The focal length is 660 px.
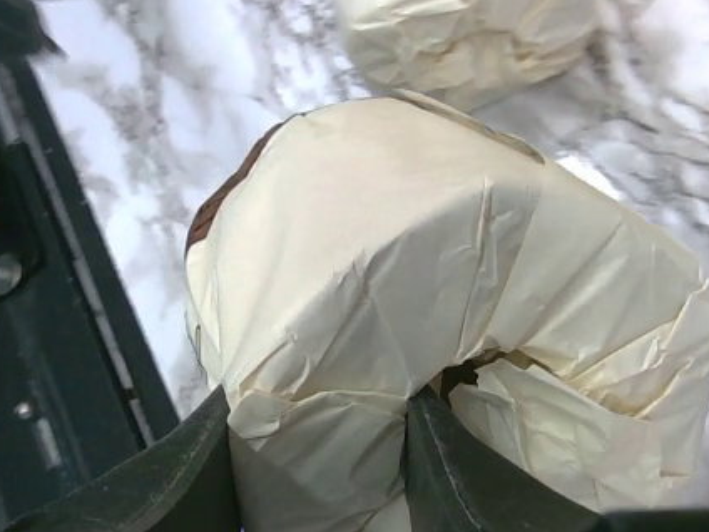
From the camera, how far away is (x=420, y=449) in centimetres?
10.2

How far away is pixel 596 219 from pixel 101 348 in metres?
0.385

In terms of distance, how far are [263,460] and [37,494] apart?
39.1 centimetres

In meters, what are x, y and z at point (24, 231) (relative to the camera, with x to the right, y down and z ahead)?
(-0.243, -0.025, 0.482)

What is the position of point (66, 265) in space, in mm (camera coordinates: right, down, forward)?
(-203, 0, 462)

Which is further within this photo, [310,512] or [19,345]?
[19,345]

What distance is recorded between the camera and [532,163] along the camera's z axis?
131mm

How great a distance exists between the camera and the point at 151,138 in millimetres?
448

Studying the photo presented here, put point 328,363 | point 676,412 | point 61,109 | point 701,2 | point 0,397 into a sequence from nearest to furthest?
point 328,363 < point 676,412 < point 701,2 < point 0,397 < point 61,109

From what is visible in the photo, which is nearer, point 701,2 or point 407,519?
point 407,519

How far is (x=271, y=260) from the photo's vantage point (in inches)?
5.18

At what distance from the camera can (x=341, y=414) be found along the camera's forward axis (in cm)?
11.8

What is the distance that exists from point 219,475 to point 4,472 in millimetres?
431

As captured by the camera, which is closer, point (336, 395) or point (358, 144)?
point (336, 395)

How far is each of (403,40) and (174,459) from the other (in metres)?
0.211

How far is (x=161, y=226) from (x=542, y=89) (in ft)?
0.813

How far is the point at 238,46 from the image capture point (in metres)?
0.427

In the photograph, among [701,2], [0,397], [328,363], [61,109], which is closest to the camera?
[328,363]

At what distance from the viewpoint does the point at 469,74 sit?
0.296m

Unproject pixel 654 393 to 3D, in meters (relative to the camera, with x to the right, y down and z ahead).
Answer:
(0.066, 0.028, 0.142)

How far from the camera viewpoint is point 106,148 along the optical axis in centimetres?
46.5

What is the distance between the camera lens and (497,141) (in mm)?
144

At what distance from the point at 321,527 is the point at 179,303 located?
30.4 centimetres
